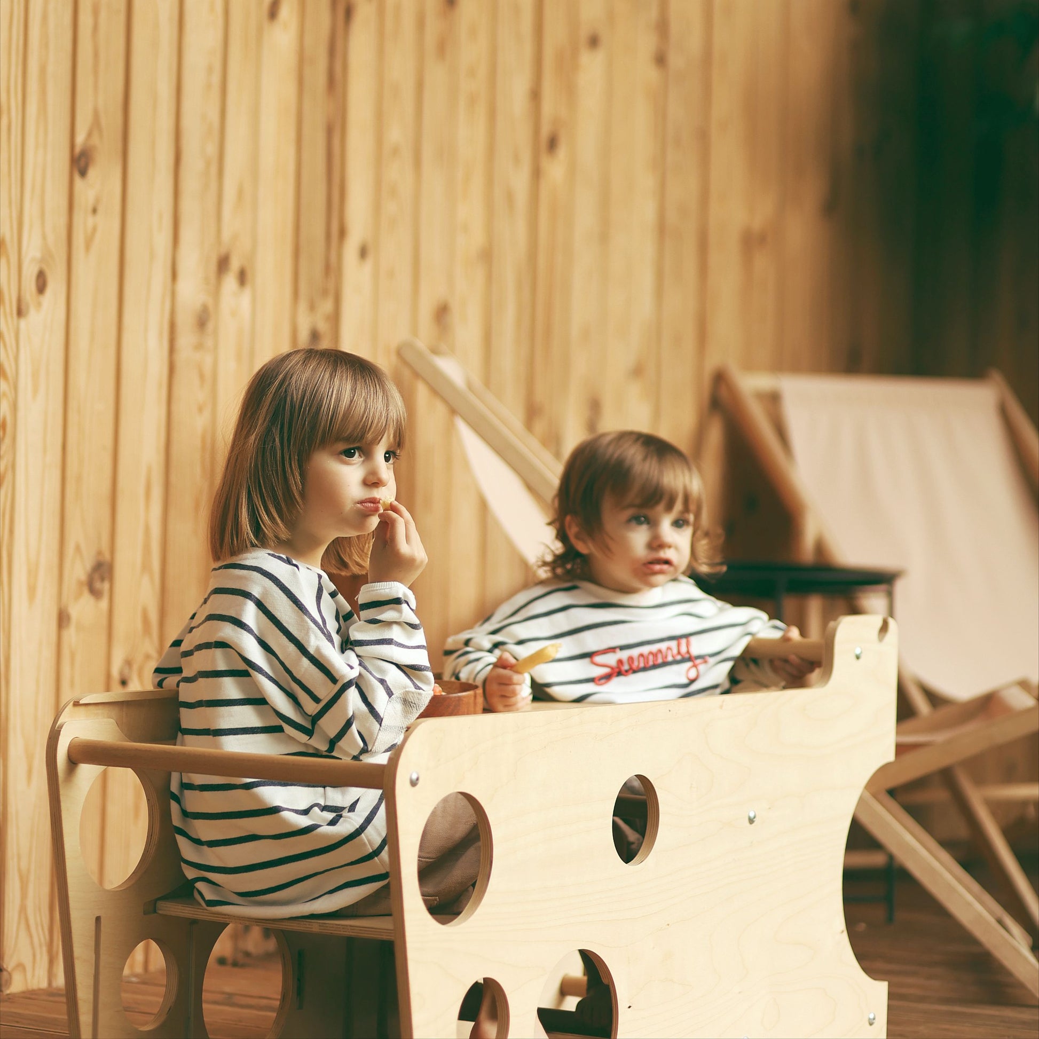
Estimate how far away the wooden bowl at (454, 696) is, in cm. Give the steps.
Opposite edges: (418, 715), (482, 711)
Actual span ≈ 8.2 cm
Span in pixels = sqrt((482 - 418)^2 + (715 - 711)^2) = 64 px
Focal length ≈ 4150 px
Distance = focal length * actual span / span in pixels = 4150 * 8.2 / 64 = 531.7 cm
